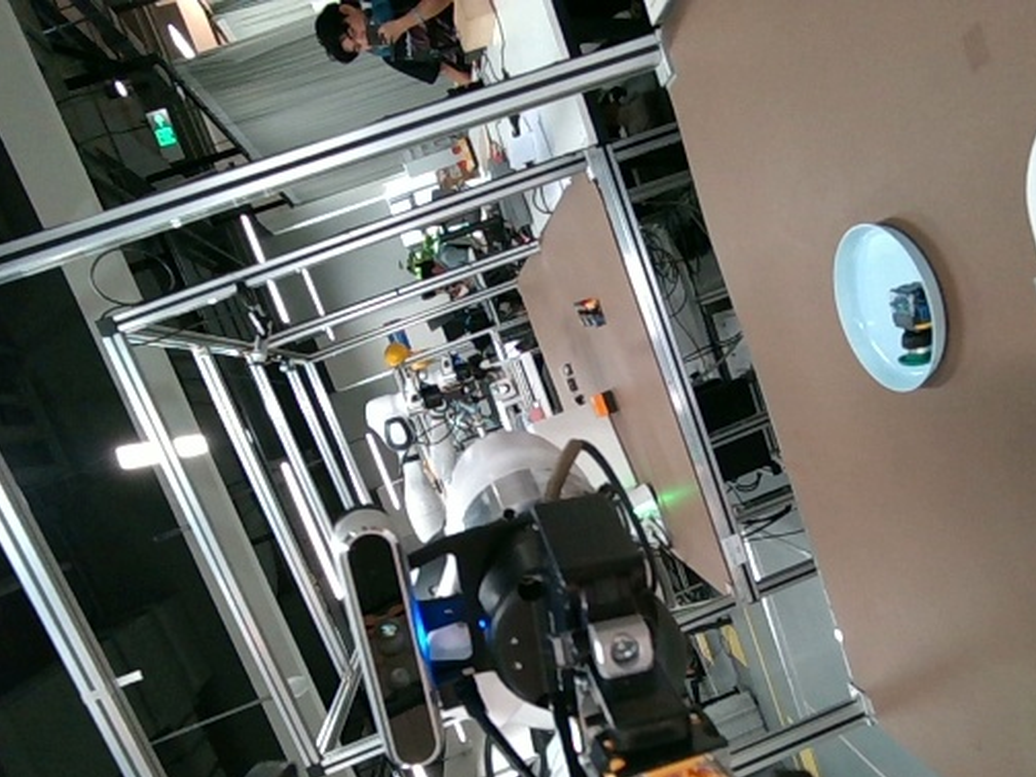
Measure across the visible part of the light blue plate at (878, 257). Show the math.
Actual size ~ 18.1 cm
Opposite edges: (869, 224), (911, 390)
Size in the image = sqrt((911 - 869)**2 + (390 - 224)**2) = 171 px
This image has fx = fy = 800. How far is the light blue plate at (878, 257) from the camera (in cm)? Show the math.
Depth = focal length * actual size / size in the image = 800 * 18.1 / 171 = 84.7 cm
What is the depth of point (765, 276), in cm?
116.5
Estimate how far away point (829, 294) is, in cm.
99.8
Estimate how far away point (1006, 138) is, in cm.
62.5
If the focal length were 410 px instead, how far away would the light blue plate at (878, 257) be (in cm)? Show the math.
Depth = focal length * actual size / size in the image = 410 * 18.1 / 171 = 43.4 cm
